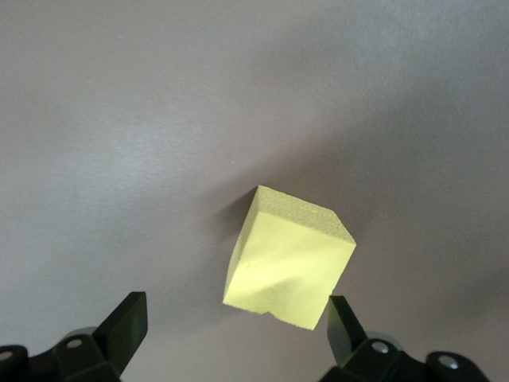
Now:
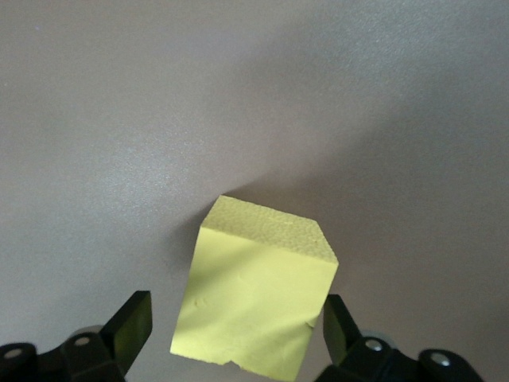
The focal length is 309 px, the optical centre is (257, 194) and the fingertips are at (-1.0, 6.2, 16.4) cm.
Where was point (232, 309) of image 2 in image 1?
[273, 273]
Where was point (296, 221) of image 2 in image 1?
[319, 210]
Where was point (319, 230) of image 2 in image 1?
[337, 218]
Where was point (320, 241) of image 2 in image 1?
[340, 227]
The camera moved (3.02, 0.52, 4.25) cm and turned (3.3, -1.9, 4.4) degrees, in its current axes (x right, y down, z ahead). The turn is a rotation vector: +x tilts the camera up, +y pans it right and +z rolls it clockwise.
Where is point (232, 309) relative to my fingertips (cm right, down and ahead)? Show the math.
Match in image 1: (273, 273)
Lens distortion: small
Without the rotation = (273, 273) rotated by (-3.3, 1.9, -4.4) degrees = (290, 291)
Parallax in x = 290 - 232 = 58 px
Pixels from centre = 290 - 257 = 33 px
Depth = (focal length · move right - pixels from centre · move ahead) / parallax = (309 · 3.02 - 33 · 4.25) / 58 = (933.18 - 140.25) / 58 = 792.93 / 58 = 13.7 cm
Right of the camera = (x - centre x) · depth / focal length = (232 - 257) · 13.7 / 309 = -1.1 cm
Down from the camera = (y - centre y) · depth / focal length = (309 - 194) · 13.7 / 309 = 5.1 cm
From the fingertips = (right, down, depth) - fingertips = (-1.1, 5.1, 13.7) - (-1.0, 6.2, 16.4) = (-0.1, -1.1, -2.7) cm
Is that point where the fingertips would close? maybe
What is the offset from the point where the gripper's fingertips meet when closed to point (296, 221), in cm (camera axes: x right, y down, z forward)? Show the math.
Match in image 1: (319, 210)
Lens distortion: small
Without the rotation = (319, 210) rotated by (-3.3, 1.9, -4.4) degrees = (332, 223)
Parallax in x = 332 - 296 = 36 px
Pixels from centre = 332 - 257 = 75 px
Depth = (focal length · move right - pixels from centre · move ahead) / parallax = (309 · 3.02 - 75 · 4.25) / 36 = (933.18 - 318.75) / 36 = 614.43 / 36 = 17.1 cm
Right of the camera = (x - centre x) · depth / focal length = (296 - 257) · 17.1 / 309 = 2.2 cm
Down from the camera = (y - centre y) · depth / focal length = (221 - 194) · 17.1 / 309 = 1.5 cm
From the fingertips = (right, down, depth) - fingertips = (2.2, 1.5, 17.1) - (-1.0, 6.2, 16.4) = (3.2, -4.7, 0.7) cm
Is that point where the fingertips would close? no
